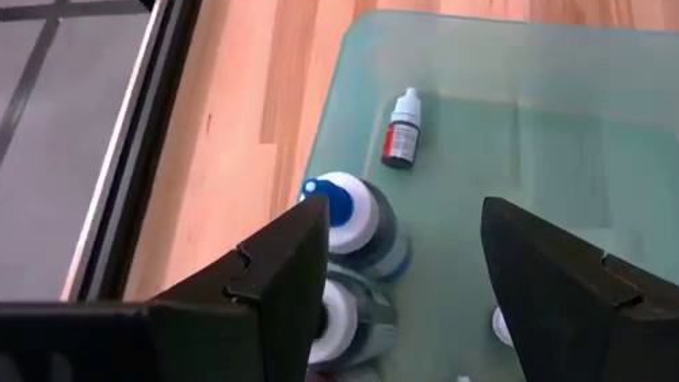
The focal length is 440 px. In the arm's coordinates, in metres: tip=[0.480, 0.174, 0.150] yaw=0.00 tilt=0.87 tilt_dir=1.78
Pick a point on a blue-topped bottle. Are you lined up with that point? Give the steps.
Blue-topped bottle: pixel (342, 213)
Spot straight below the gripper: (457, 301)
Gap right in the image ~ -0.030 m
Gap up in the image ~ 0.015 m
Image right, in the arm's axes = (cos(yaw), sin(yaw)) = (cos(0.00), sin(0.00)) = (1.000, 0.000)
Image up, in the arm's axes = (-sin(yaw), cos(yaw)) = (0.000, 1.000)
Move = gap right * image right + gap up * image up = -0.030 * (1.000, 0.000) + 0.015 * (0.000, 1.000) = (-0.030, 0.015) m
New position = tip + move = (0.480, 0.174) + (-0.030, 0.015) = (0.450, 0.189) m
Length of the move = sqrt((-0.030)**2 + 0.015**2) = 0.034 m
Lined up (within 0.02 m)? 0.034 >= 0.02, so no
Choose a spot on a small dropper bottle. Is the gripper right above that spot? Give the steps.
Small dropper bottle: pixel (400, 128)
Spot straight below the gripper: (457, 301)
Gap right in the image ~ -0.023 m
Gap up in the image ~ 0.093 m
Image right, in the arm's axes = (cos(yaw), sin(yaw)) = (cos(0.00), sin(0.00)) = (1.000, 0.000)
Image up, in the arm's axes = (-sin(yaw), cos(yaw)) = (0.000, 1.000)
Move = gap right * image right + gap up * image up = -0.023 * (1.000, 0.000) + 0.093 * (0.000, 1.000) = (-0.023, 0.093) m
New position = tip + move = (0.480, 0.174) + (-0.023, 0.093) = (0.457, 0.267) m
Length of the move = sqrt((-0.023)**2 + 0.093**2) = 0.096 m
Lined up (within 0.02 m)? 0.096 >= 0.02, so no
